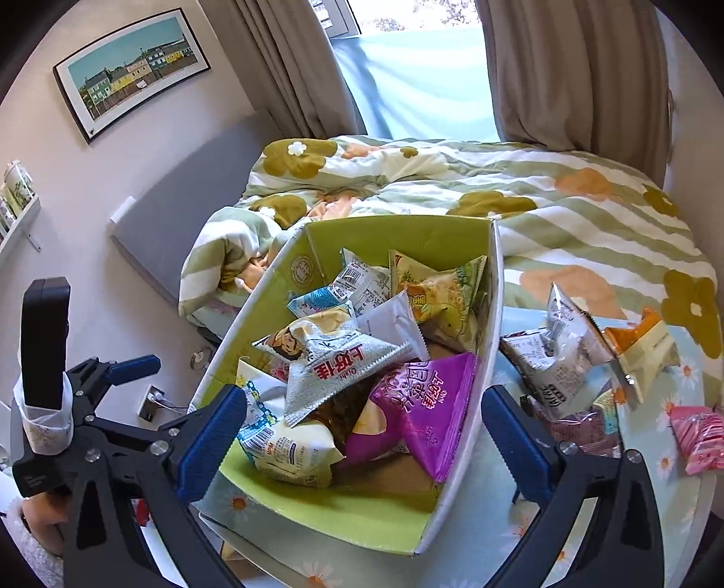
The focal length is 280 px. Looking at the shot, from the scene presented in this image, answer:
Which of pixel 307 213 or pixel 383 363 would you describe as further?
pixel 307 213

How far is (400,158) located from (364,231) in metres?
0.80

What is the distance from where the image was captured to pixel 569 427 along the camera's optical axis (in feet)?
0.58

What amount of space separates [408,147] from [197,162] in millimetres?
995

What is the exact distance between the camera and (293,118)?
133.6 centimetres

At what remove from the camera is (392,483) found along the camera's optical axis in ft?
0.82

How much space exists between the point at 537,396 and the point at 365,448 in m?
0.20

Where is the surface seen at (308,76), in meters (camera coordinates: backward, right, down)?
(-1.065, -0.280, -1.212)

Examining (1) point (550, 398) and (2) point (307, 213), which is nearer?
(1) point (550, 398)

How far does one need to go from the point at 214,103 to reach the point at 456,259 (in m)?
1.66

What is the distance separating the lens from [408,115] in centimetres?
131.3

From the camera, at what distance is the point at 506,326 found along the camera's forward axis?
1.125ft

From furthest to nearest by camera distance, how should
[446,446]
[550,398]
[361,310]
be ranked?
[361,310] → [550,398] → [446,446]

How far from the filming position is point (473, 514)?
0.717 ft

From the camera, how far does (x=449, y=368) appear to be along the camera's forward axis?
0.24 meters

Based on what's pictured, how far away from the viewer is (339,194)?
1.09 metres

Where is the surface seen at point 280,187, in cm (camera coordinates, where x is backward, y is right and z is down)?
(-108.2, -35.1, -51.2)

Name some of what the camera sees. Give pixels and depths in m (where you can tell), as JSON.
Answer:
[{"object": "open cardboard box", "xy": [471, 398]}, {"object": "desk", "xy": [521, 525]}, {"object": "bed", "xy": [588, 217], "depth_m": 0.592}]
